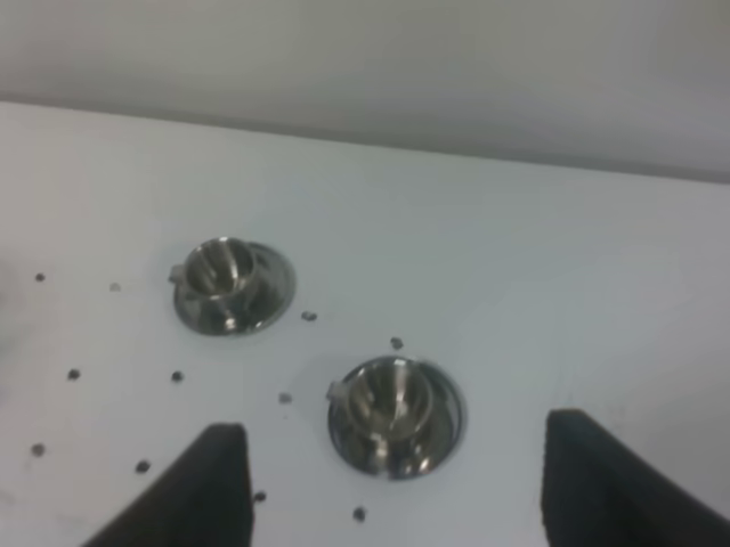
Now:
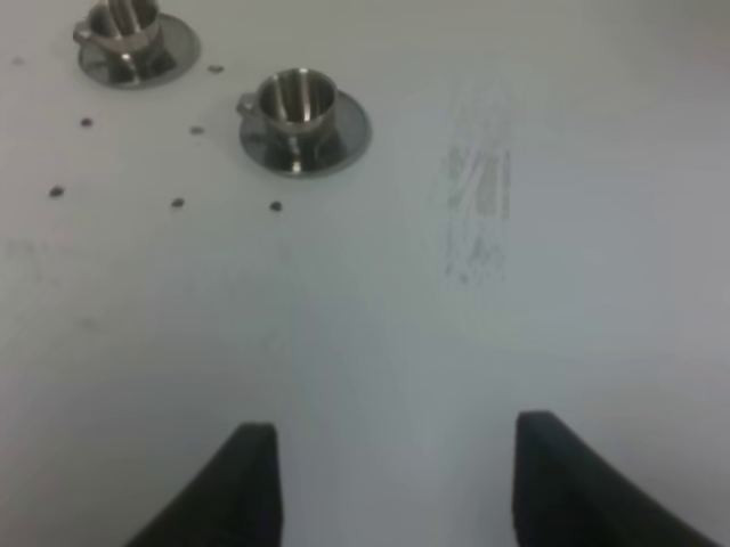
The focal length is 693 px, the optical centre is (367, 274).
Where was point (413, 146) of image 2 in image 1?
[510, 446]
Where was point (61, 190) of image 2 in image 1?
[146, 466]
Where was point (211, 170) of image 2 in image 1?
[295, 456]
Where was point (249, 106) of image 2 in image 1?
[338, 394]
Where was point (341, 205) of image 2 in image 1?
[427, 524]
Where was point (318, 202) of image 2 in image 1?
[403, 517]
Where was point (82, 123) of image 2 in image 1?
[173, 377]
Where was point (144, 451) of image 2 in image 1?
out of view
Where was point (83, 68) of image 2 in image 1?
[178, 309]
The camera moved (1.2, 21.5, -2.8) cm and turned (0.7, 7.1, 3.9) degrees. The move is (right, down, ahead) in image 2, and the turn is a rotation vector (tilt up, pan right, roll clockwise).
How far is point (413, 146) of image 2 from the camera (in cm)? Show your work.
In image 1: (510, 446)
Lens distortion: small
Corrected for the turn = (510, 446) rotated by (-0.7, -7.1, -3.9) degrees = (434, 445)
Disparity in y = 445 − 146 = 299 px
Pixels from centre = 445 − 274 = 171 px
Depth = (focal length × move down − pixels from centre × move ahead) ÷ disparity = (693 × 21.5 − 171 × (-2.8)) ÷ 299 = (14899.5 − (-478.8)) ÷ 299 = 15378.3 ÷ 299 = 51.4 cm
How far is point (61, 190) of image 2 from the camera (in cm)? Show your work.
In image 1: (146, 466)
Lens distortion: small
Corrected for the turn = (146, 466) rotated by (-0.7, -7.1, -3.9) degrees = (61, 503)
Disparity in y = 503 − 190 = 313 px
Pixels from centre = 503 − 274 = 229 px
Depth = (focal length × move down − pixels from centre × move ahead) ÷ disparity = (693 × 21.5 − 229 × (-2.8)) ÷ 313 = (14899.5 − (-641.2)) ÷ 313 = 15540.7 ÷ 313 = 49.7 cm
